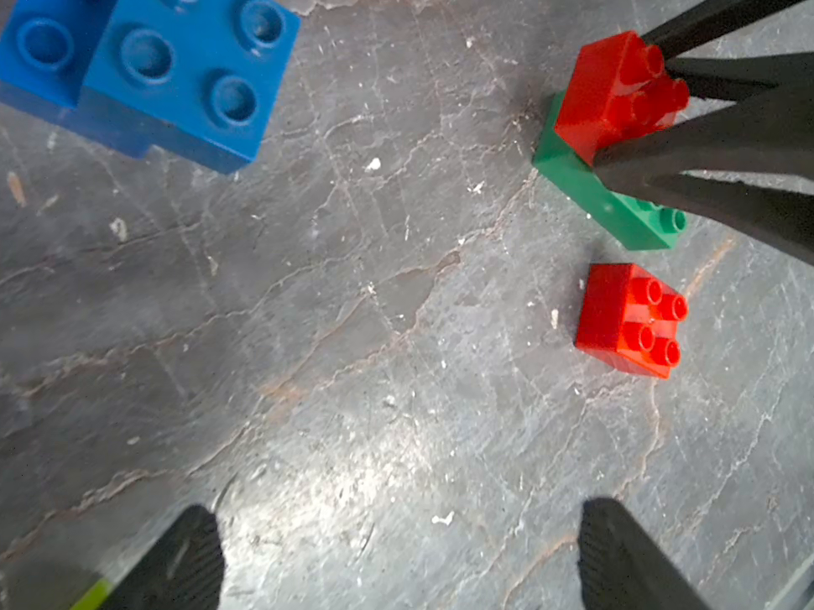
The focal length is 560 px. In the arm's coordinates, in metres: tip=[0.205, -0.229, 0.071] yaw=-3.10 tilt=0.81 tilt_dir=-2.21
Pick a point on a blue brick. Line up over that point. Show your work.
Blue brick: pixel (191, 56)
Spot straight below the gripper: (266, 458)
Offset right in the picture ≈ -0.032 m
Offset up in the picture ≈ 0.080 m
Picture right, in the arm's axes = (cos(yaw), sin(yaw)) = (cos(-3.10), sin(-3.10)) = (-0.999, -0.042)
Picture up, in the arm's axes = (-sin(yaw), cos(yaw)) = (0.042, -0.999)
Move = offset right × picture right + offset up × picture up = -0.032 × (-0.999, -0.042) + 0.080 × (0.042, -0.999) = (0.035, -0.079) m
New position = tip + move = (0.205, -0.229) + (0.035, -0.079) = (0.240, -0.308) m
Length of the move = √(0.035² + (-0.079)²) = 0.086 m
Already lined up (within 0.02 m)? 0.086 ≥ 0.02, so no
